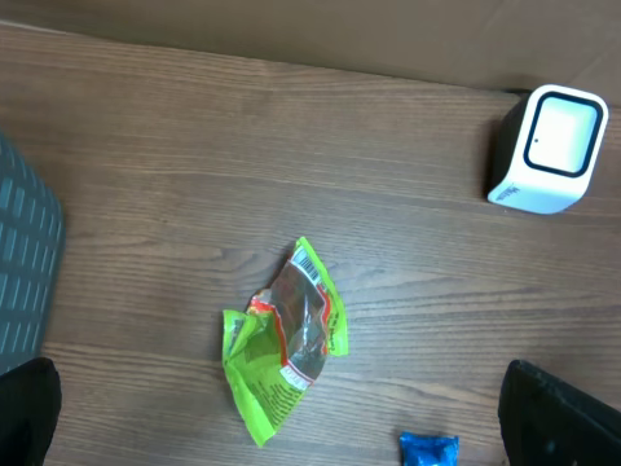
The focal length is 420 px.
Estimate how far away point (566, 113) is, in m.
0.45
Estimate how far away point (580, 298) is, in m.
0.49
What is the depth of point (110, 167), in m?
0.50
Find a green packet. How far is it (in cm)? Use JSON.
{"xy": [282, 337], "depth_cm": 40.4}
